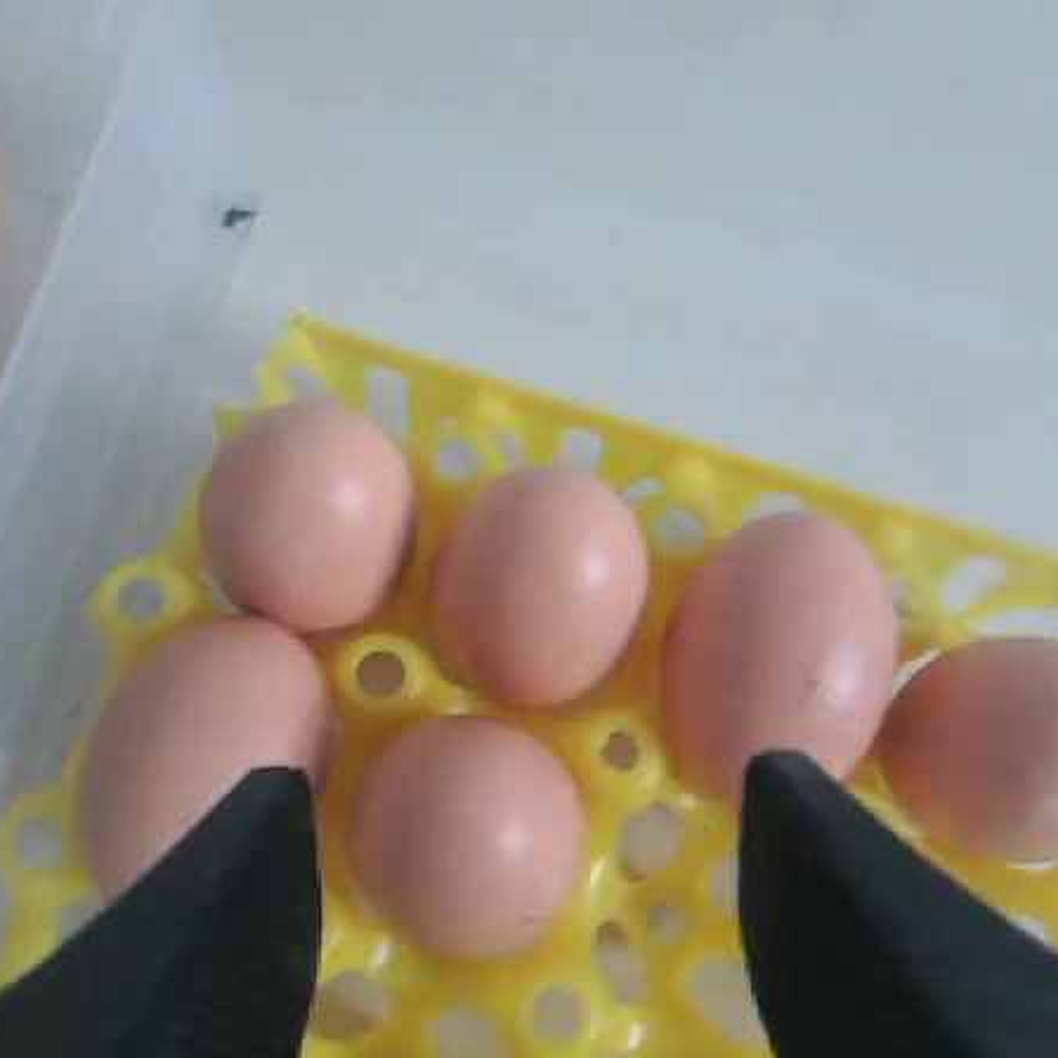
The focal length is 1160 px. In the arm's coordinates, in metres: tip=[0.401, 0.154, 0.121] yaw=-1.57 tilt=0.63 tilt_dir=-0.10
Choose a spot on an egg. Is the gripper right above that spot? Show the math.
Egg: pixel (464, 832)
Spot straight below the gripper: (478, 848)
Error right in the picture ≈ -0.003 m
Error up in the picture ≈ 0.002 m
Picture right, in the arm's axes = (cos(yaw), sin(yaw)) = (cos(-1.57), sin(-1.57)) = (0.001, -1.000)
Picture up, in the arm's axes = (-sin(yaw), cos(yaw)) = (1.000, 0.001)
Move = error right × picture right + error up × picture up = -0.003 × (0.001, -1.000) + 0.002 × (1.000, 0.001) = (0.002, 0.003) m
Goal = tip + move = (0.401, 0.154) + (0.002, 0.003) = (0.403, 0.157) m
Length of the move = √(0.002² + 0.003²) = 0.004 m
Lined up (within 0.02 m)? 0.004 < 0.02, so yes
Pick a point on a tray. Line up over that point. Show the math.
Tray: pixel (317, 360)
Spot straight below the gripper: (478, 848)
Error right in the picture ≈ -0.035 m
Error up in the picture ≈ 0.106 m
Picture right, in the arm's axes = (cos(yaw), sin(yaw)) = (cos(-1.57), sin(-1.57)) = (0.001, -1.000)
Picture up, in the arm's axes = (-sin(yaw), cos(yaw)) = (1.000, 0.001)
Move = error right × picture right + error up × picture up = -0.035 × (0.001, -1.000) + 0.106 × (1.000, 0.001) = (0.106, 0.035) m
Goal = tip + move = (0.401, 0.154) + (0.106, 0.035) = (0.507, 0.189) m
Length of the move = √(0.106² + 0.035²) = 0.112 m
Lined up before the move (within 0.02 m)? 0.112 ≥ 0.02, so no
